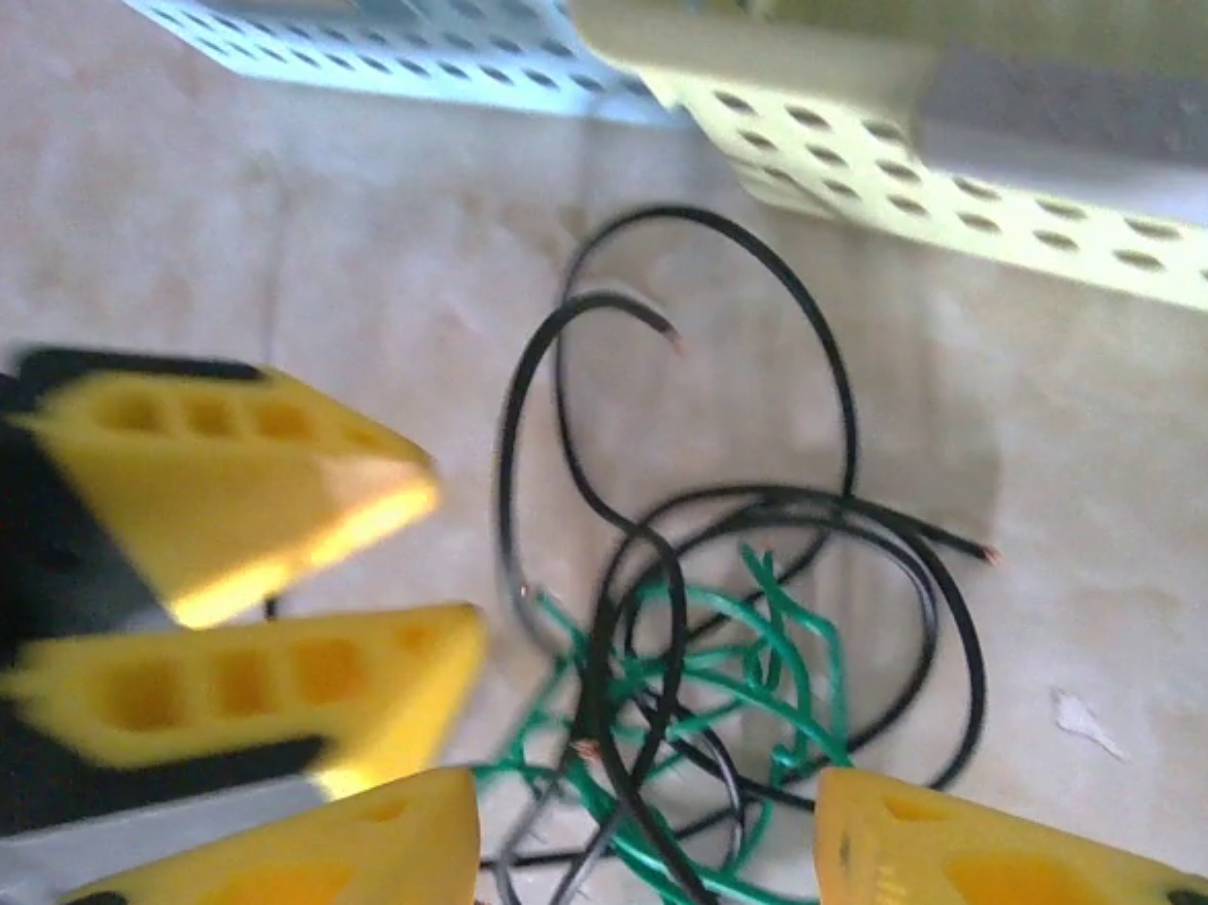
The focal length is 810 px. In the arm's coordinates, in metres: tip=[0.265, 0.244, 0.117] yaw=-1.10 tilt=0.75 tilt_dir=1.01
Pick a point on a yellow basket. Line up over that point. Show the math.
Yellow basket: at (809, 91)
Where the gripper would land: (823, 732)
Offset right in the image ≈ 0.020 m
Offset up in the image ≈ 0.094 m
Image right, in the arm's axes = (cos(yaw), sin(yaw)) = (cos(-1.10), sin(-1.10)) = (0.454, -0.891)
Image up, in the arm's axes = (-sin(yaw), cos(yaw)) = (0.891, 0.454)
Move = offset right × image right + offset up × image up = 0.020 × (0.454, -0.891) + 0.094 × (0.891, 0.454) = (0.093, 0.025) m
Goal = tip + move = (0.265, 0.244) + (0.093, 0.025) = (0.358, 0.269) m
Length of the move = √(0.093² + 0.025²) = 0.096 m
Lined up before the move (within 0.02 m)? 0.096 ≥ 0.02, so no
